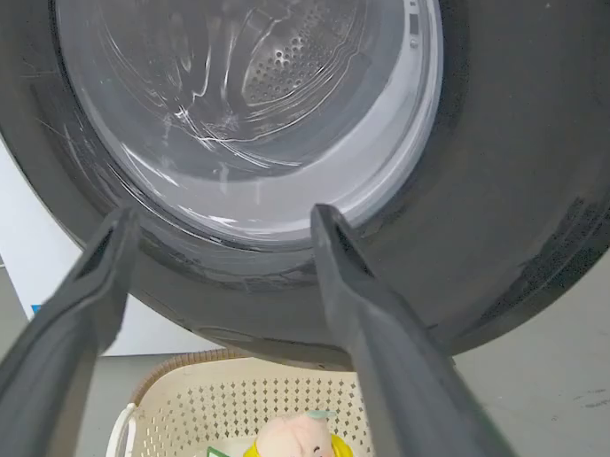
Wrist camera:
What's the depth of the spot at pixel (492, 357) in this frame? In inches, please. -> It's 28.3 inches away.
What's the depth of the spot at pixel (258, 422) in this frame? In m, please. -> 0.557 metres.
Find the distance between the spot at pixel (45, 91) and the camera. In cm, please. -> Maybe 36.5 centimetres.
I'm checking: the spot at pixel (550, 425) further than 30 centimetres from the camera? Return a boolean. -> True
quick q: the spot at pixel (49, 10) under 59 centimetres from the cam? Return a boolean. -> True
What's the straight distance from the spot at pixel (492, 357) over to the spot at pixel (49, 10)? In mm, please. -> Close to 742 millimetres.
